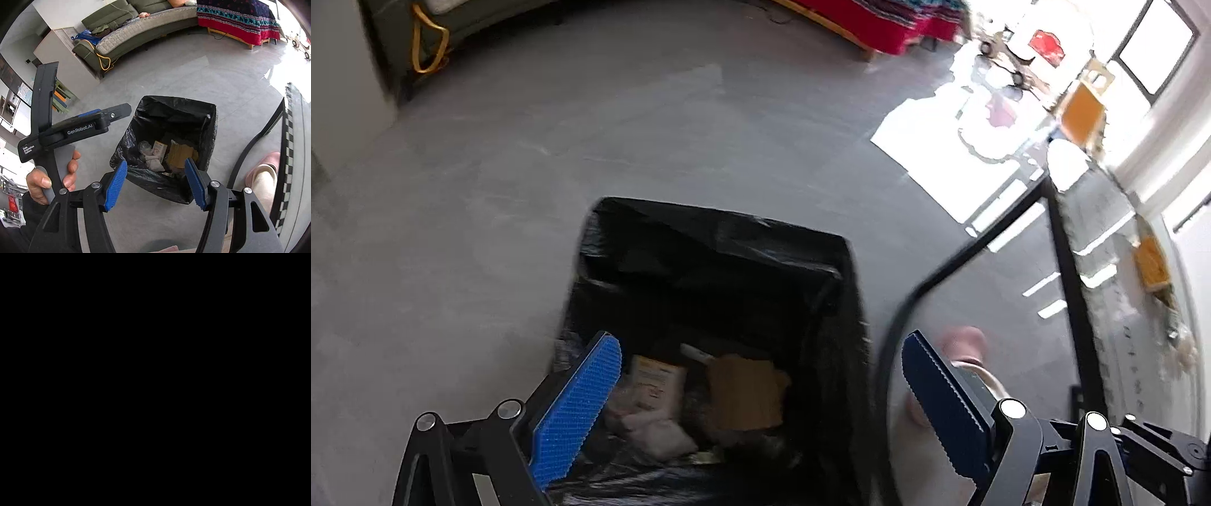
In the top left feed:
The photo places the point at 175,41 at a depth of 114.1 centimeters.
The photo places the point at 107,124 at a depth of 12.0 centimeters.
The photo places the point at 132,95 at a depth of 89.1 centimeters.
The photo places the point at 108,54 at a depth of 104.1 centimeters.
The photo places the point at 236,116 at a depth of 54.4 centimeters.
